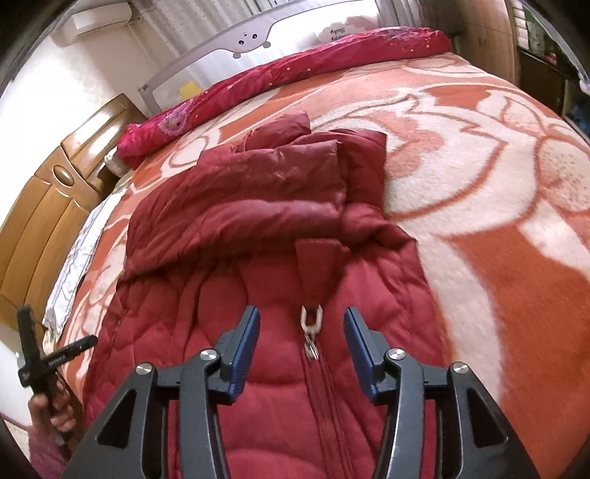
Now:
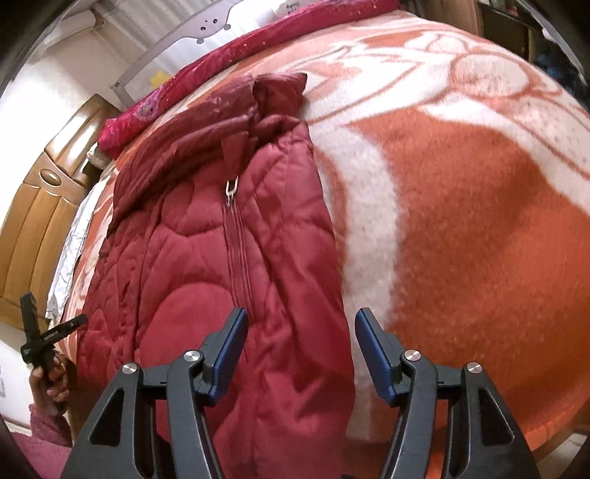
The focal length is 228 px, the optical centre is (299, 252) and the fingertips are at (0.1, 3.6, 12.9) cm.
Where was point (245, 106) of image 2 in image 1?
[327, 186]
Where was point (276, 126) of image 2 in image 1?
[372, 231]
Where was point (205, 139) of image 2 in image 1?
[269, 228]
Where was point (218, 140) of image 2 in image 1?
[290, 237]
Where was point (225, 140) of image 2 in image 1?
[303, 244]
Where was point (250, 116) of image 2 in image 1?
[339, 209]
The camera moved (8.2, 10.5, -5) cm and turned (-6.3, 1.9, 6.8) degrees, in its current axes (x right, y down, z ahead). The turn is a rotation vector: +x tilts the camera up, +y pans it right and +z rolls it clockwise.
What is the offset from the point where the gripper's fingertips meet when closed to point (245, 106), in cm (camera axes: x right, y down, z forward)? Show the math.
Same point in image 1: (327, 186)
Lens distortion: too large to triangulate
Estimated depth ≈ 24.8 cm
Right of the camera ≈ -7.0 cm
Down from the camera ≈ -19.2 cm
Offset = (right, down, depth) − fingertips = (-7.0, -19.2, 24.8) − (0.1, 3.6, 12.9) = (-7.1, -22.8, 11.9) cm
Between the fingers? no
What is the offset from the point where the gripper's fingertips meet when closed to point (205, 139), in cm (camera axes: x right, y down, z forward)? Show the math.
Same point in image 1: (269, 228)
Lens distortion: too large to triangulate
Estimated depth ≈ 24.8 cm
Right of the camera ≈ -12.0 cm
Down from the camera ≈ -14.5 cm
Offset = (right, down, depth) − fingertips = (-12.0, -14.5, 24.8) − (0.1, 3.6, 12.9) = (-12.1, -18.1, 11.9) cm
Between the fingers? no
